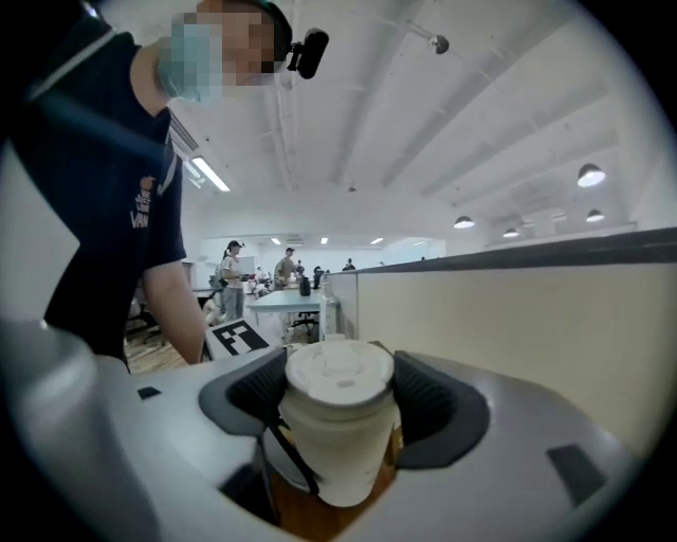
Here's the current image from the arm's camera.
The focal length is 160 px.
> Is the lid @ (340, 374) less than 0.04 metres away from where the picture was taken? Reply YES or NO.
NO
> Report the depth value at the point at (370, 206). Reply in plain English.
It's 4.28 metres away.
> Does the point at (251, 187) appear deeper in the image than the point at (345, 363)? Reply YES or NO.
YES
